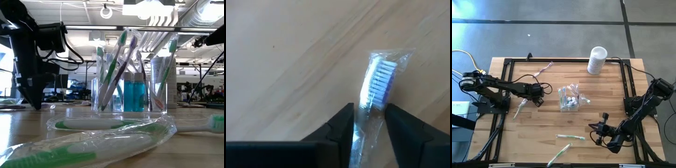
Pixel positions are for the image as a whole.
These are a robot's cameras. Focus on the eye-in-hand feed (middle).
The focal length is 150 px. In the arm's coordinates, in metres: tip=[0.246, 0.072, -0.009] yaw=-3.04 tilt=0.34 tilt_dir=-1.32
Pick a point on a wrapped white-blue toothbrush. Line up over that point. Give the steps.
Wrapped white-blue toothbrush: pixel (380, 80)
Going straight down, the gripper lands at: (369, 111)
Offset right in the picture ≈ 0.005 m
Offset up in the picture ≈ 0.023 m
Picture right, in the arm's axes = (cos(yaw), sin(yaw)) = (cos(-3.04), sin(-3.04)) = (-0.995, -0.101)
Picture up, in the arm's axes = (-sin(yaw), cos(yaw)) = (0.101, -0.995)
Move = offset right × picture right + offset up × picture up = 0.005 × (-0.995, -0.101) + 0.023 × (0.101, -0.995) = (-0.003, -0.023) m
New position = tip + move = (0.246, 0.072) + (-0.003, -0.023) = (0.243, 0.049) m
Length of the move = √((-0.003)² + (-0.023)²) = 0.023 m
Lined up to begin with (within 0.02 m)? 0.023 ≥ 0.02, so no
